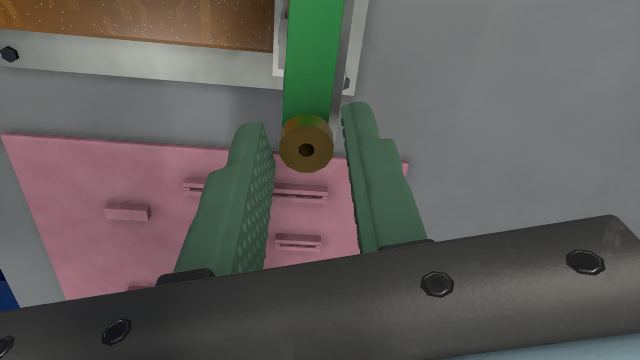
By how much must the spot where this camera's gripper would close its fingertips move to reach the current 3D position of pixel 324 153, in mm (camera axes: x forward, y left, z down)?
(-7, -7, 7)

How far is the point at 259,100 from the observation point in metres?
0.255

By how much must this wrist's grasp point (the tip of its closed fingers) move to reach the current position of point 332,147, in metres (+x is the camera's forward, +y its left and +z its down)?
(-0.008, -0.009, 0.005)

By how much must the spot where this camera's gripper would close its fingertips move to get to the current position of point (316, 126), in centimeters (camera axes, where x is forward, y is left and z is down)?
(-1.3, -0.4, -0.2)

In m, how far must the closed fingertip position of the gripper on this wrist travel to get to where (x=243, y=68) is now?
0.108

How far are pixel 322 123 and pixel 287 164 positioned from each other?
2.0cm

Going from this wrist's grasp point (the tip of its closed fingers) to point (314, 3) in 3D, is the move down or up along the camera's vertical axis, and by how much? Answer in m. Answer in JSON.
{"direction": "up", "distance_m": 0.041}

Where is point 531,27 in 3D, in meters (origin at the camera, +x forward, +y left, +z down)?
(0.233, -0.123, -0.088)

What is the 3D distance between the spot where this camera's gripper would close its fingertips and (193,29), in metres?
0.113

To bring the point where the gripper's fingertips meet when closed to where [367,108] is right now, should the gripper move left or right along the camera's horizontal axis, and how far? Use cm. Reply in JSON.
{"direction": "right", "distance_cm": 2.1}

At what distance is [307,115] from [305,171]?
21 mm

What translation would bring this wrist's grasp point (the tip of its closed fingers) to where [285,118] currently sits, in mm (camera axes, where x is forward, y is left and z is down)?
(3, 8, -7)

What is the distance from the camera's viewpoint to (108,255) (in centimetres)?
32.2

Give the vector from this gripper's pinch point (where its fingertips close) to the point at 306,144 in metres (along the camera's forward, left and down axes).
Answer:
(0.001, 0.000, 0.003)

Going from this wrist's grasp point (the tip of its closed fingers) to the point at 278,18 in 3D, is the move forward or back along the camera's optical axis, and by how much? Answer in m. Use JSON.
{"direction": "forward", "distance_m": 0.062}

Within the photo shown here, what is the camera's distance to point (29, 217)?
0.305m

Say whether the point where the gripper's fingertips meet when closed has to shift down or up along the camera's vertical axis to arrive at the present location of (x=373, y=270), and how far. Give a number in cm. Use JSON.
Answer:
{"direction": "down", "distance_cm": 3.1}

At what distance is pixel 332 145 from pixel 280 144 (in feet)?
0.060

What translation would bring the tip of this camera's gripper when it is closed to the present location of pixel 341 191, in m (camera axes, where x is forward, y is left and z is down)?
(0.139, -0.020, 0.025)

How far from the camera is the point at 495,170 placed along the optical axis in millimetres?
291
